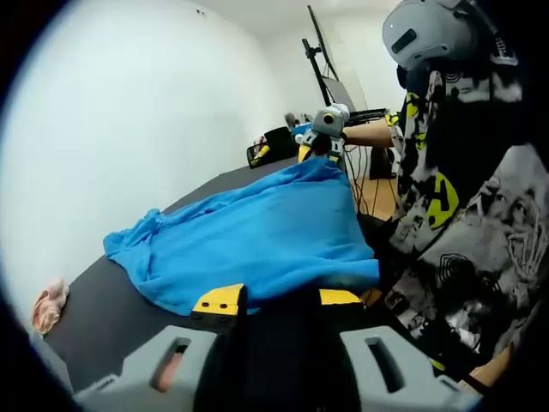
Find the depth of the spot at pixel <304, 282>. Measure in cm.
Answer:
11.5 centimetres or so.
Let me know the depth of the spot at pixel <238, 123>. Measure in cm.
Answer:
Close to 124.1 centimetres.
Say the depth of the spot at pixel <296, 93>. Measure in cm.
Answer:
I'd estimate 217.1 centimetres.
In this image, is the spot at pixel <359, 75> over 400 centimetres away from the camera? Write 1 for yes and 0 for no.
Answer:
0
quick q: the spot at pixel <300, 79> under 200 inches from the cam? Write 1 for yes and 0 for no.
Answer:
1
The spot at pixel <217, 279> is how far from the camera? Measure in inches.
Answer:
About 6.1 inches.
